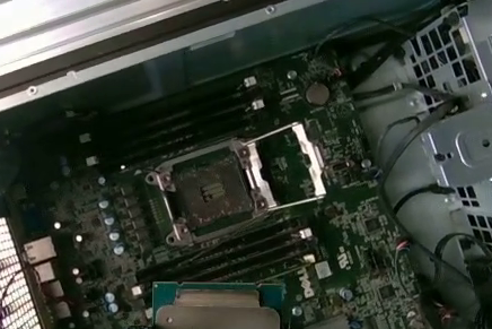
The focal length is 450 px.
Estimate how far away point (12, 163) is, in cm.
33.8
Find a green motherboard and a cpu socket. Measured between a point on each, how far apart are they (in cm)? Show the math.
Green motherboard: at (146, 196), depth ~ 39.0 cm
Cpu socket: at (213, 185), depth ~ 38.9 cm
Gap in the image plane ~ 5.9 cm
Depth gap = 39.0 - 38.9 = 0.1 cm
Straight-line distance = sqrt(gap in the image plane**2 + depth gap**2) = sqrt(5.9**2 + 0.1**2) = 5.9 cm
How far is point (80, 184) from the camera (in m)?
0.391
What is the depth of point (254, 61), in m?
0.382
